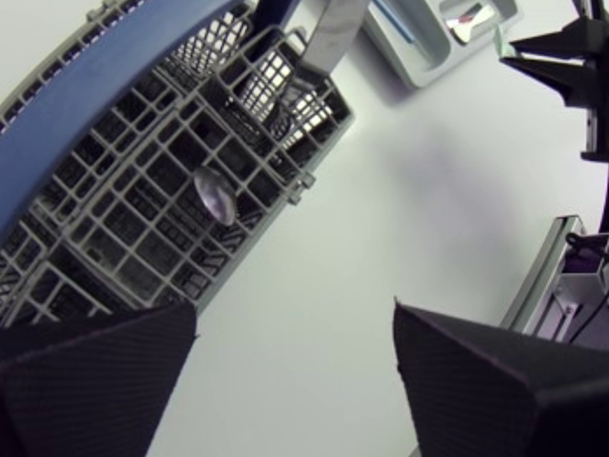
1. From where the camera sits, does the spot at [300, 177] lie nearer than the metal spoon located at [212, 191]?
Nope
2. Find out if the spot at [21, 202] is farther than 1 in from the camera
Yep
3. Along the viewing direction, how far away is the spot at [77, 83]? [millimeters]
79
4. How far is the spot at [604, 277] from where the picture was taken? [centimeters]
35
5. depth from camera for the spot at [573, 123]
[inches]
20
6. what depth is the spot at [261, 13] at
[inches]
7
